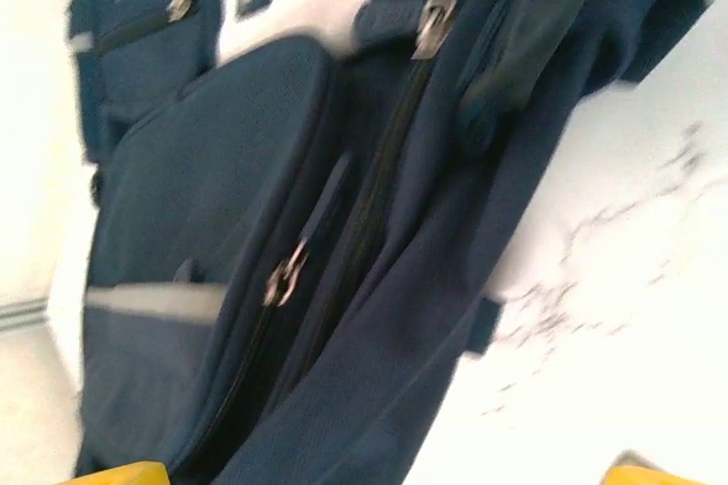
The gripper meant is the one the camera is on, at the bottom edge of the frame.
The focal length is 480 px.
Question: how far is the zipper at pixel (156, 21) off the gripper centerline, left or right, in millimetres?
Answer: left by 113 mm

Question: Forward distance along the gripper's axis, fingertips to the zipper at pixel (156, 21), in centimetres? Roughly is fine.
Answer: 20 cm

